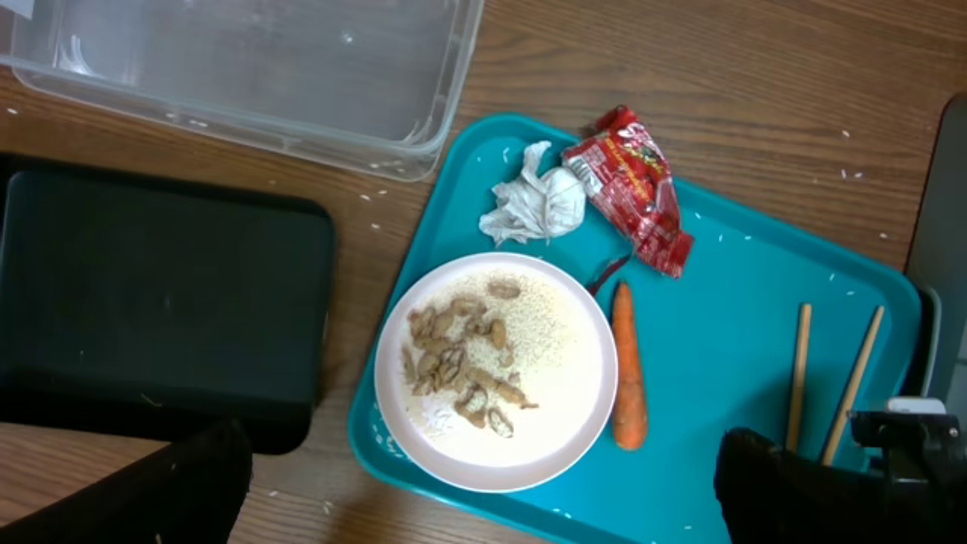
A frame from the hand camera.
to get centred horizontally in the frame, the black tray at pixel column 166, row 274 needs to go right.
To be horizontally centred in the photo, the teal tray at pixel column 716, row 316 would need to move left.
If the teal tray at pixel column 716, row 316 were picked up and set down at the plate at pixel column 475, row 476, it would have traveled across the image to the left.
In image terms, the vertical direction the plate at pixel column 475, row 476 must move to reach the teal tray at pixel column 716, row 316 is up.
